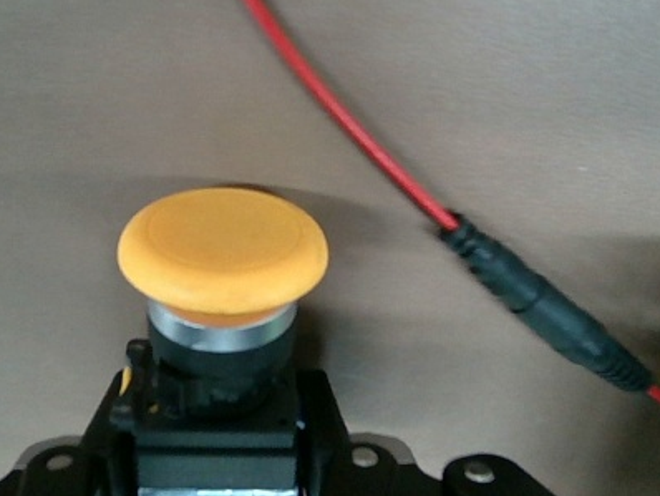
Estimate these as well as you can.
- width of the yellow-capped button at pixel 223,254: 4 cm
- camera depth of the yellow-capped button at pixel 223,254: 12 cm
